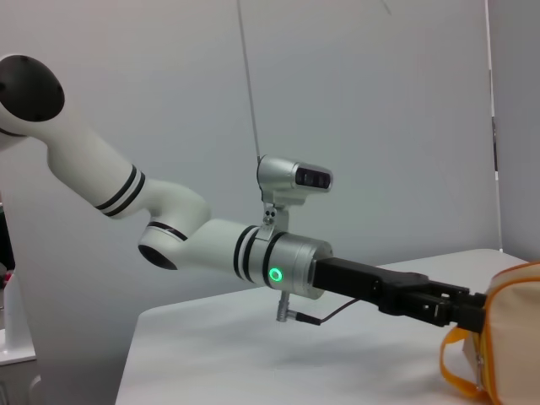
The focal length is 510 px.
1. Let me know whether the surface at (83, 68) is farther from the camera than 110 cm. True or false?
False.
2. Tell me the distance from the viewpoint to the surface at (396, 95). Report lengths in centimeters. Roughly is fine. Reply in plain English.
From where the picture was taken, the surface at (396, 95) is about 87 cm away.
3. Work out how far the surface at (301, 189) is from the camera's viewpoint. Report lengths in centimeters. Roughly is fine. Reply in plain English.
The range from the camera to the surface at (301, 189) is 53 cm.
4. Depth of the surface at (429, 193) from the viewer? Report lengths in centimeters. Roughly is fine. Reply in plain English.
The camera sees the surface at (429, 193) at a depth of 90 cm.
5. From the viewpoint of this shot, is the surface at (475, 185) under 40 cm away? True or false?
False.
